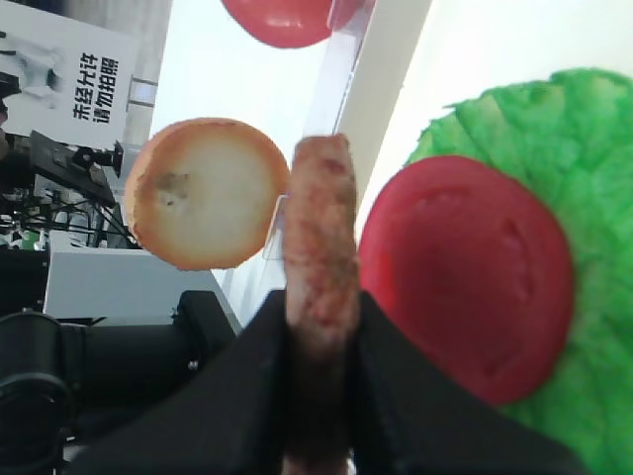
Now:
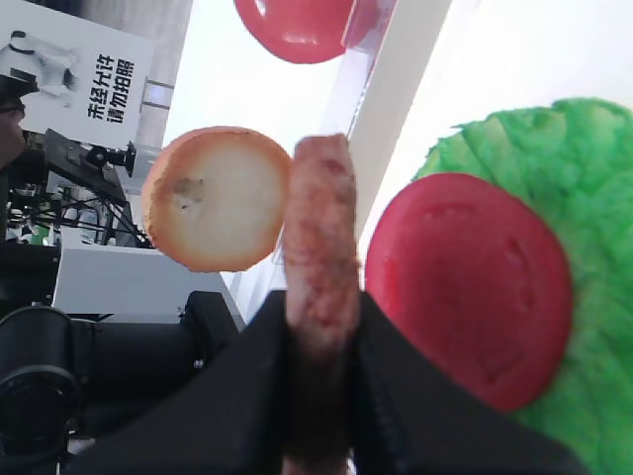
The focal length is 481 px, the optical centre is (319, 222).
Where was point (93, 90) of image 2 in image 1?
[78, 90]
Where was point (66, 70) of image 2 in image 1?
[50, 70]
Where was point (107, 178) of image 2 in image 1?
[94, 179]
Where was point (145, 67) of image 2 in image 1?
[130, 65]
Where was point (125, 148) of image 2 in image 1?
[112, 148]
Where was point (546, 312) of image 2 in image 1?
[548, 297]
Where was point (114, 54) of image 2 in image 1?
[98, 53]
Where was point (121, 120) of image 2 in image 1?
[107, 120]
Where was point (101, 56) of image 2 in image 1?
[84, 55]
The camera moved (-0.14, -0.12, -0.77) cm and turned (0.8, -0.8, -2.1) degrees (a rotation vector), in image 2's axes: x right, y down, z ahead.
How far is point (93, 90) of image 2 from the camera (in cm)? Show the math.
In image 1: (78, 90)
Lens distortion: small
With the camera's turn undone = (78, 90) rotated by (-0.8, 0.8, 2.1) degrees = (92, 90)
Disparity in x = 92 - 93 = -1 px, too small to triangulate
Estimated depth: about 264.3 cm
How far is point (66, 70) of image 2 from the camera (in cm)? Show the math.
In image 1: (50, 70)
Lens distortion: small
With the camera's turn undone = (50, 70) rotated by (-0.8, 0.8, 2.1) degrees = (65, 69)
Disparity in x = 65 - 66 = -1 px, too small to triangulate
Estimated depth: about 256.4 cm
